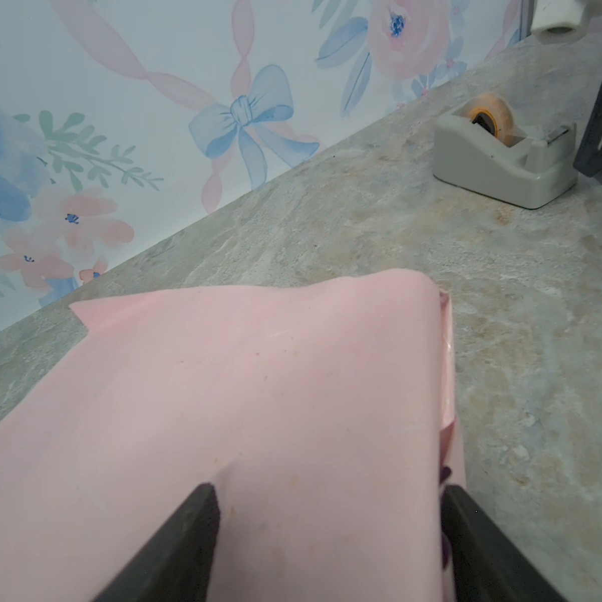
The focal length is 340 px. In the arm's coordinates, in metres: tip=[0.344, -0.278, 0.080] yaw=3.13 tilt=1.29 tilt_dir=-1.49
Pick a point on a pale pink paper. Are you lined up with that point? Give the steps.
Pale pink paper: pixel (285, 396)
Where the gripper would land if it went straight down: (330, 503)
Offset right in the image ≈ -0.013 m
Offset up in the image ≈ 0.031 m
Image right, in the arm's axes = (cos(yaw), sin(yaw)) = (cos(3.13), sin(3.13)) = (-1.000, 0.012)
Image up, in the arm's axes = (-sin(yaw), cos(yaw)) = (-0.012, -1.000)
Move = offset right · image right + offset up · image up = -0.013 · (-1.000, 0.012) + 0.031 · (-0.012, -1.000) = (0.013, -0.031) m
New position = tip + move = (0.344, -0.278) + (0.013, -0.031) = (0.357, -0.309) m
Length of the move = √(0.013² + (-0.031)²) = 0.034 m
Lined up (within 0.02 m)? 0.034 ≥ 0.02, so no
